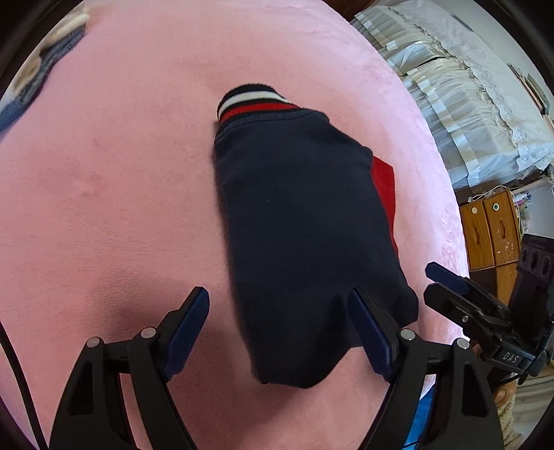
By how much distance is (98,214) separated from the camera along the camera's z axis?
0.112 m

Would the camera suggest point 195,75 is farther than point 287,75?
No

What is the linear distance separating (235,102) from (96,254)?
151mm

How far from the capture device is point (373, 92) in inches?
12.63

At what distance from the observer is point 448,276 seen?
0.539ft

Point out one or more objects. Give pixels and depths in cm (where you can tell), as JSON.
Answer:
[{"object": "wooden cabinet", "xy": [492, 228]}, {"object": "pink bed cover", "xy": [104, 173], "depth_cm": 11.8}, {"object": "folded navy garment", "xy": [298, 208], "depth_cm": 13.1}]

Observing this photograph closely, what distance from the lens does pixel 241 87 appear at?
140 mm

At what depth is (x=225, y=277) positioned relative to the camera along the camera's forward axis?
5.57 inches

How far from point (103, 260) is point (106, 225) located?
0.025 metres

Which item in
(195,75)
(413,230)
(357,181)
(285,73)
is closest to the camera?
(357,181)

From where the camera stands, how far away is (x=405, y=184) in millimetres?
271

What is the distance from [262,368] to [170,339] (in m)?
0.083

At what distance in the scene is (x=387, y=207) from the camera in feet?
0.561

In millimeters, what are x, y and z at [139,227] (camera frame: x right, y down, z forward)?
(-93, -5, 124)

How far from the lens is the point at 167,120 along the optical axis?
14.9cm

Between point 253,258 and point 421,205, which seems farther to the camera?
point 421,205

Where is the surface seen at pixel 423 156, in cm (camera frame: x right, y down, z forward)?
(30.9, -16.4, 34.3)

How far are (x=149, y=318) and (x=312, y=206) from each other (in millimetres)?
131
